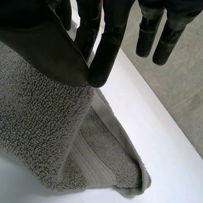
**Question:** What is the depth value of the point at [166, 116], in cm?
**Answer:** Measured from the camera, the point at [166, 116] is 61.9 cm away.

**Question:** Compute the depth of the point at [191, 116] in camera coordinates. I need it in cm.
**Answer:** The distance between the lens and the point at [191, 116] is 62.0 cm.

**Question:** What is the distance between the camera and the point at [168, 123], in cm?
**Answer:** Along the camera's viewing axis, the point at [168, 123] is 59.3 cm out.

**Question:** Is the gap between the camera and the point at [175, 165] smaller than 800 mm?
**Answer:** yes

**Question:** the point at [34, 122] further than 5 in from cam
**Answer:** yes

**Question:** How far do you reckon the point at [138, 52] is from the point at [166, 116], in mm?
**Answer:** Taking depth into account, the point at [138, 52] and the point at [166, 116] are 488 mm apart.

